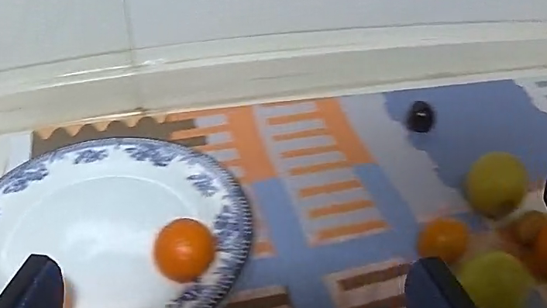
Hey, how would you shift the blue-and-white plate at pixel <91, 205> so it ends up where the smaller orange at pixel <185, 243> is? Use the camera's left/right, up/down and forward/back. Answer in cm. No need to be exact. Use signs: + is right and up and forward.
[+8, -1, -8]

Is the smaller orange at pixel <185, 243> thinner than 1.7cm in width?
No

